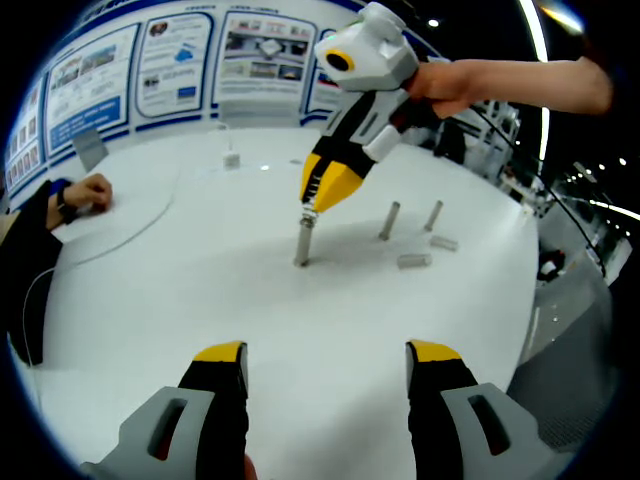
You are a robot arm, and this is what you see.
> Any idea how far the spot at pixel (392, 372) is from the spot at pixel (394, 198)? Use millimetres. Return JSON.
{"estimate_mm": 373}
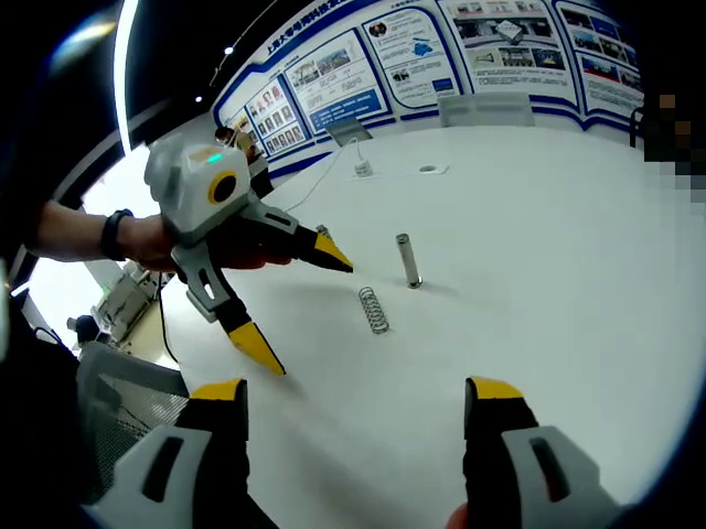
> Any idea how far the spot at pixel (462, 207) is from the spot at pixel (235, 98)? Use millimetres. Return JSON.
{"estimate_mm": 4302}
